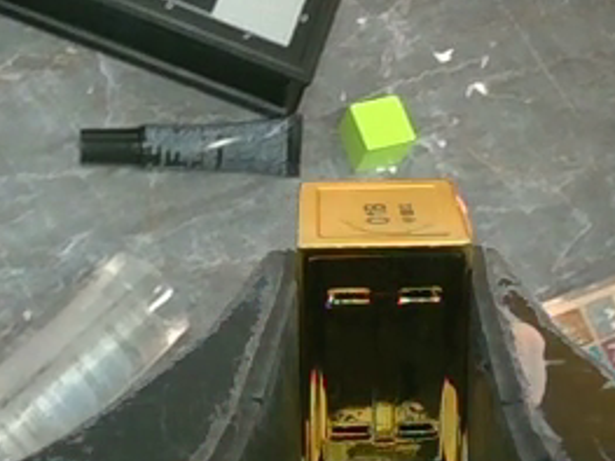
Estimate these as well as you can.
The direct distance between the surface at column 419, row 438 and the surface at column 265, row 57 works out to 31.7 centimetres.
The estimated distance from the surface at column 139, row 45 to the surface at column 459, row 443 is 35.0 centimetres.
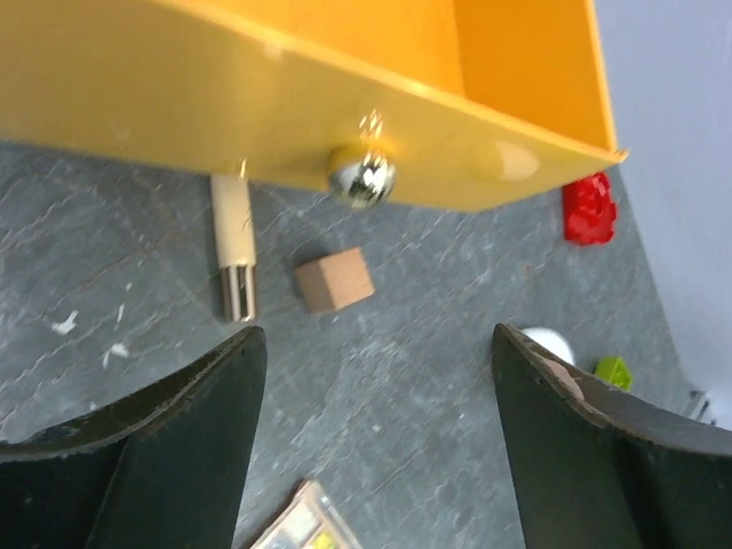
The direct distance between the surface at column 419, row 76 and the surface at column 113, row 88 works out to 16.1 centimetres.
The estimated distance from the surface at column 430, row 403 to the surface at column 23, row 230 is 25.7 centimetres.
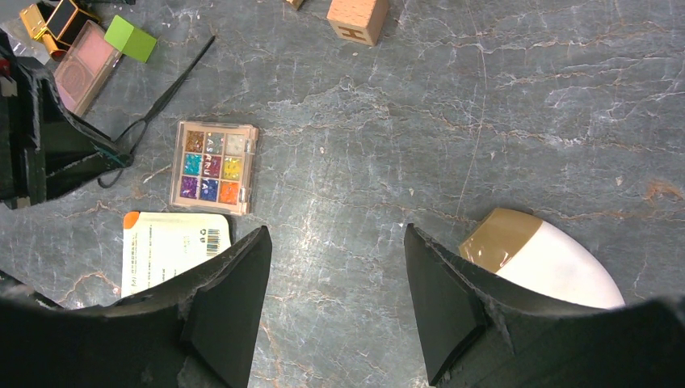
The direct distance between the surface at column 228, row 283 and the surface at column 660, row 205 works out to 24.2 centimetres.
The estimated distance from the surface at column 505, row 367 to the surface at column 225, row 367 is 6.9 centimetres.
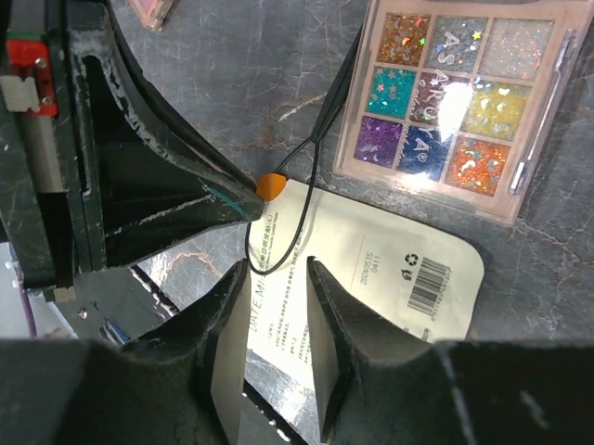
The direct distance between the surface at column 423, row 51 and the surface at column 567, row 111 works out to 5.1 centimetres.
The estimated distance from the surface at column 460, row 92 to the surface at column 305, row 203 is 8.0 centimetres.
